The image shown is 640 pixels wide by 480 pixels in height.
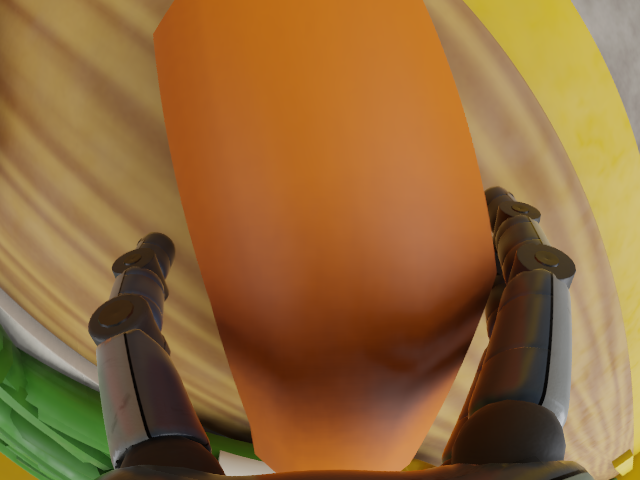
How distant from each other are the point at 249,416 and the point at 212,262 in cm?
6.9

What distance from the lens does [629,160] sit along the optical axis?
201mm

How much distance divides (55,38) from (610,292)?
45.7 centimetres

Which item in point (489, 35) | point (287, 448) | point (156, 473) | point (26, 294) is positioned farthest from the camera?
point (26, 294)

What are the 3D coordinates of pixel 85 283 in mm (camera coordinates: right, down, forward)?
(-177, 33, 194)

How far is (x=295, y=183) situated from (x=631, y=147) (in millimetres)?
347

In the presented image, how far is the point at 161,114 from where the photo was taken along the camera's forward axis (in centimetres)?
14.0

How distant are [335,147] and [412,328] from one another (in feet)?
0.12

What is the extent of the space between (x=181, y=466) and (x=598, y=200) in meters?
0.35

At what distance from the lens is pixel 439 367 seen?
7.5 centimetres

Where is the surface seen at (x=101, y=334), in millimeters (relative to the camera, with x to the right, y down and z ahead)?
(-58, 25, 69)

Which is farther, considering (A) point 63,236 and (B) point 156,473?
(A) point 63,236

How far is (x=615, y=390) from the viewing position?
308 millimetres

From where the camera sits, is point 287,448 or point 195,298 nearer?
point 287,448

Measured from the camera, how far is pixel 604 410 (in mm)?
343

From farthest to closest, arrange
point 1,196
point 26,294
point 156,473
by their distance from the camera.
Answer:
1. point 26,294
2. point 1,196
3. point 156,473

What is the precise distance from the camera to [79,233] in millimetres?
174

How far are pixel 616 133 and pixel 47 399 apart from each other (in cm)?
59.3

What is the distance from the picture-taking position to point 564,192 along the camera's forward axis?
159mm

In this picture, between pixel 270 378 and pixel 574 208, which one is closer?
pixel 270 378

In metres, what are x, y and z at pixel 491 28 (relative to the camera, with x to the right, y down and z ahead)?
(0.118, -0.146, 0.164)

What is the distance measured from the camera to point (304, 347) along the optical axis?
0.201 ft

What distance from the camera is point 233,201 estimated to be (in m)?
0.06
